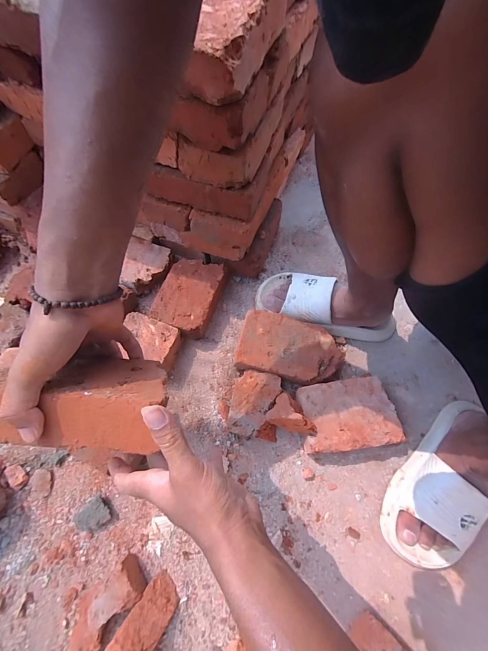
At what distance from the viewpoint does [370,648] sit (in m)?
0.33

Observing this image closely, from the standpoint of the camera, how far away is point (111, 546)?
40.2 centimetres

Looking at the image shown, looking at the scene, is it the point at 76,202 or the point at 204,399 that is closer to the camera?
the point at 76,202

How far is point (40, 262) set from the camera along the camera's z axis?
8.04 inches

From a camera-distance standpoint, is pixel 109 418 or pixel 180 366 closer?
pixel 109 418

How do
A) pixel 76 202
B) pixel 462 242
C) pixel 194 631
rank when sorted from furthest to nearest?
1. pixel 194 631
2. pixel 462 242
3. pixel 76 202

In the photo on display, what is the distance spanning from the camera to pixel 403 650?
0.33 m

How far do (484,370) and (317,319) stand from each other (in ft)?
0.81

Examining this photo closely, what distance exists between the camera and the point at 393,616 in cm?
37.9

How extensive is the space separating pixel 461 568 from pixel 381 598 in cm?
13.8

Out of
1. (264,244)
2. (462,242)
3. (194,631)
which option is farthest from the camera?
(264,244)

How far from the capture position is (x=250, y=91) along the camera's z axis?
0.32 metres

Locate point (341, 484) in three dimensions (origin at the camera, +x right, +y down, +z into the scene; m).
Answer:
(0.159, 0.261, 0.442)

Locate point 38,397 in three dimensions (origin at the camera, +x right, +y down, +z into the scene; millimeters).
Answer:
(-165, 58, 220)

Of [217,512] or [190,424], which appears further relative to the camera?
[190,424]

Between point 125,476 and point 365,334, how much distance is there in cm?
46.1

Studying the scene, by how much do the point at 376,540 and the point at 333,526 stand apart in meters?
0.07

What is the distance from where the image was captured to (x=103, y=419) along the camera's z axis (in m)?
0.23

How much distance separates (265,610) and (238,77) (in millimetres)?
438

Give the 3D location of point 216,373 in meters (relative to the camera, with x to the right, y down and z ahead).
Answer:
(-0.051, 0.090, 0.506)

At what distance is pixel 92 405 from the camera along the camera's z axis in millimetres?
229

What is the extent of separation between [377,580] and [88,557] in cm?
42.6

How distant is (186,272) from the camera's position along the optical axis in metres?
0.53
